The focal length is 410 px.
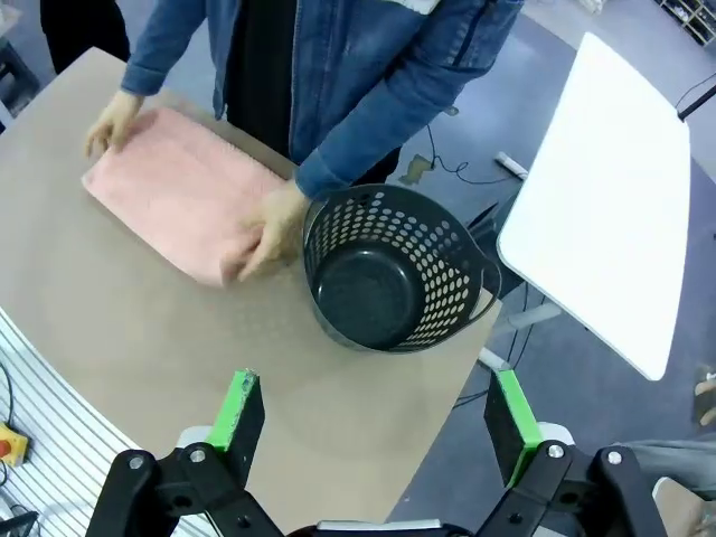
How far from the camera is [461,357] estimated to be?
73.4 cm

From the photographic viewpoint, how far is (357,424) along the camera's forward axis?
66.3cm

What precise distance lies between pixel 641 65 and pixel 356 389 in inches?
126.90

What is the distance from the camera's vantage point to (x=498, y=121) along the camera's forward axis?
2.135 meters

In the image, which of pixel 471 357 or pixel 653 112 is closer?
pixel 471 357

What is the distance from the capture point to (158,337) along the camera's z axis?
0.637m

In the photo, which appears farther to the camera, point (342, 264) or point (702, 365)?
point (702, 365)

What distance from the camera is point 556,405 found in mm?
1677

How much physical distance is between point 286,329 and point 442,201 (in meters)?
1.401

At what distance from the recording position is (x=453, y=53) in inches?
18.50

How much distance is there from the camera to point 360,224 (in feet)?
2.165

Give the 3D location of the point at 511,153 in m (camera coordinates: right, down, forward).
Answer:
(0.853, -0.688, 2.088)

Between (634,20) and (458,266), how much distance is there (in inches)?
118.19

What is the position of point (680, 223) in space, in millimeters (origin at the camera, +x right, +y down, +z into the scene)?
(1050, -175, 1017)

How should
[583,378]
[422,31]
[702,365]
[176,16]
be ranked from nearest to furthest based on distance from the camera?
1. [422,31]
2. [176,16]
3. [583,378]
4. [702,365]

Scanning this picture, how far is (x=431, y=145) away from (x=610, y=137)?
3.456ft

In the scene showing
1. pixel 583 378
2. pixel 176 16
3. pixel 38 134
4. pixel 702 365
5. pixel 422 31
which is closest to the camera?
pixel 422 31

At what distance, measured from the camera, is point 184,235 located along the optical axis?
66.6 centimetres

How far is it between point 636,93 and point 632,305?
2.966 feet

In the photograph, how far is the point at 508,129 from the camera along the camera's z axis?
213.7cm

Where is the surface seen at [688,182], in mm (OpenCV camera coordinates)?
(1201, -343, 1097)

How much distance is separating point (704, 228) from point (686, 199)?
1937mm
